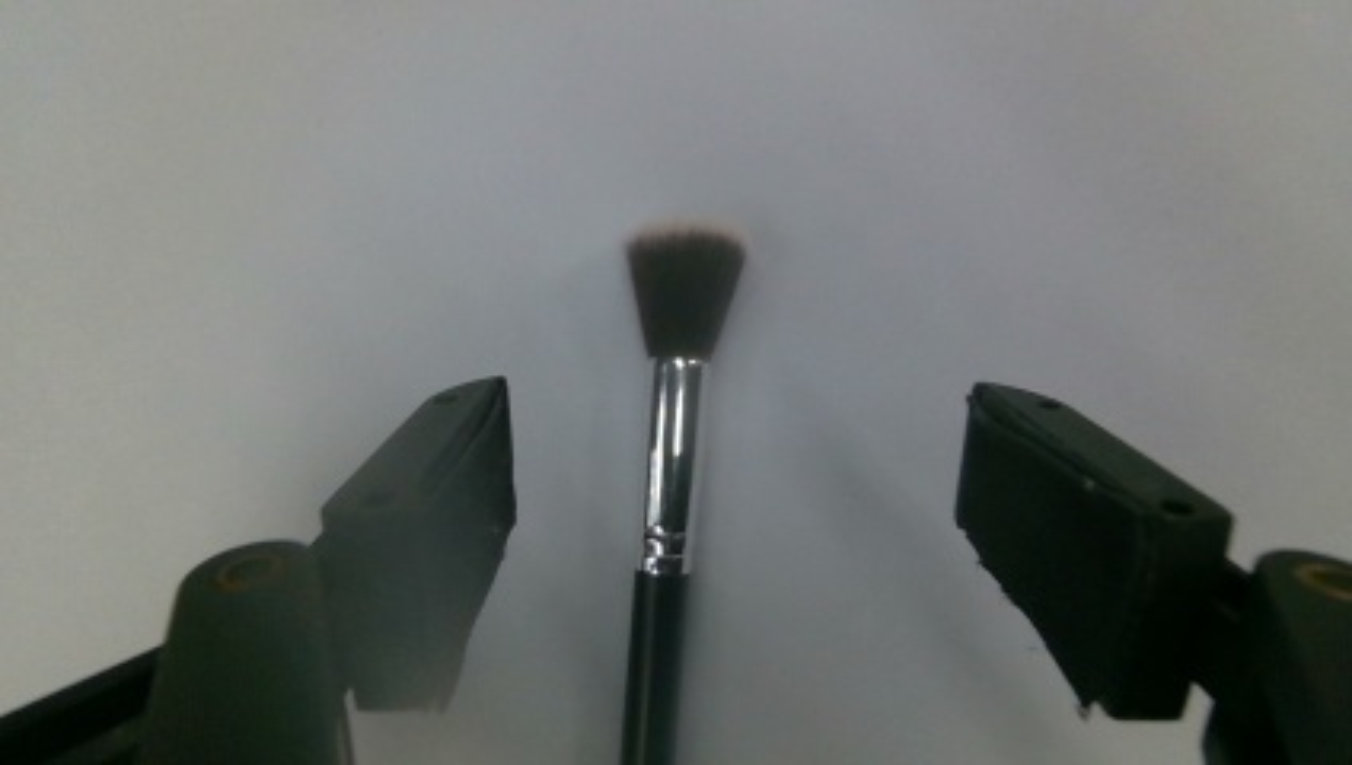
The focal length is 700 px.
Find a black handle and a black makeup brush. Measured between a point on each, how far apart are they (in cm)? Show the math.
Black handle: pixel (658, 591), depth: about 14.5 cm
Black makeup brush: pixel (683, 259), depth: about 14.4 cm
Difference across the image: about 6.9 cm
Depth difference = 14.5 - 14.4 = 0.1 cm
Straight-line distance = sqrt(difference across the image^2 + depth difference^2) = sqrt(6.9^2 + 0.1^2) = 6.9 cm
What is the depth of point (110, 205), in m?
0.170
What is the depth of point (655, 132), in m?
0.163
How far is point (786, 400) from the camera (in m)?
0.157
